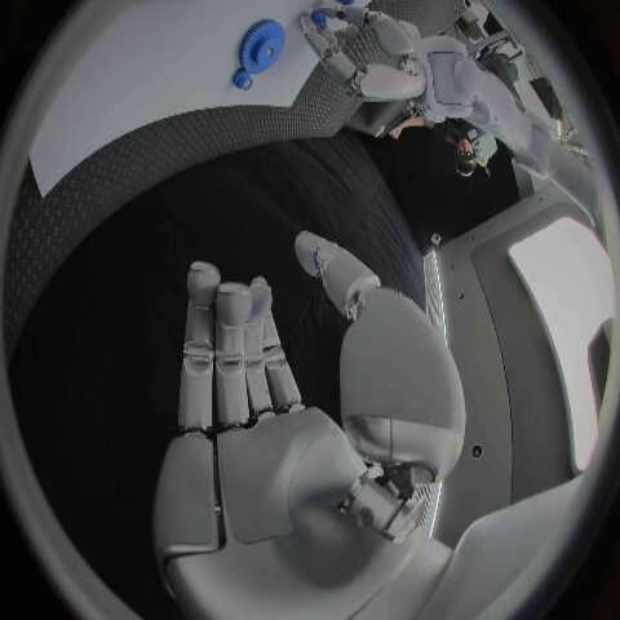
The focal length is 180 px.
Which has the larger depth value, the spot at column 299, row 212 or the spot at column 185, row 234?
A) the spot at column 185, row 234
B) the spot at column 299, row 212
B
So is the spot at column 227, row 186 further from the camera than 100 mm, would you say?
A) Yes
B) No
A
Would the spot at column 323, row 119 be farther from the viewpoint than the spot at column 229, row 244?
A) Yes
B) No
A
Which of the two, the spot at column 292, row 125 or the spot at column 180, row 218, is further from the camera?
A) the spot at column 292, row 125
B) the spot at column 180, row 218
A
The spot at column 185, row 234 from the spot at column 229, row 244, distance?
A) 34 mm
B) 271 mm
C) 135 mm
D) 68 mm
D
